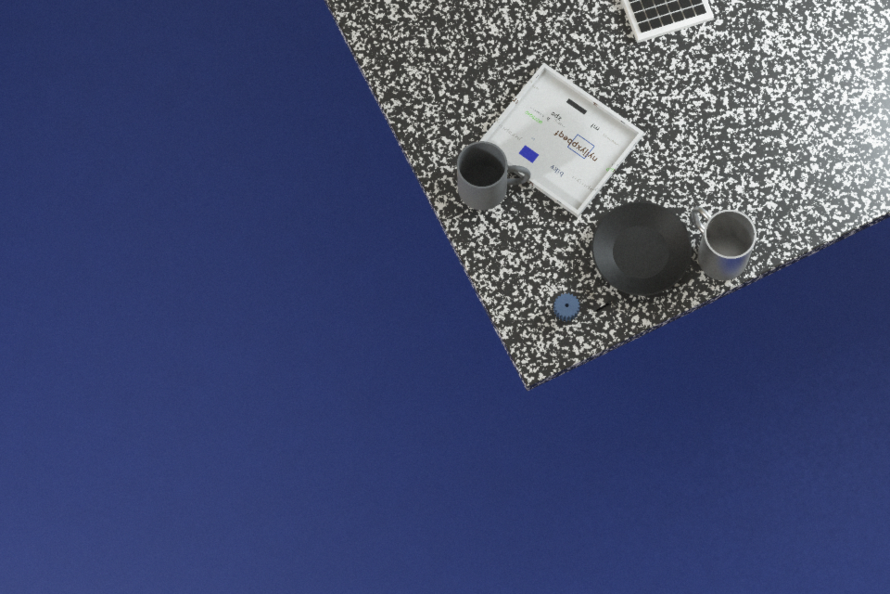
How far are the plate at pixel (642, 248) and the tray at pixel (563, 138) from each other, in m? 0.22 m
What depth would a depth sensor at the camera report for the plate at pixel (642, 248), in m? 3.17 m
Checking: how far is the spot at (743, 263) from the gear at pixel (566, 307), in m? 0.28 m
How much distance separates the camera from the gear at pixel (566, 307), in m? 3.12 m
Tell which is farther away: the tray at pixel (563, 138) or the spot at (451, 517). The spot at (451, 517)
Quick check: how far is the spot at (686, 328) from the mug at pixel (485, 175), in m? 0.99 m
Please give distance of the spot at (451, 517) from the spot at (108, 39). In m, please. 1.25 m
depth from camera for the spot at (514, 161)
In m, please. 3.22 m
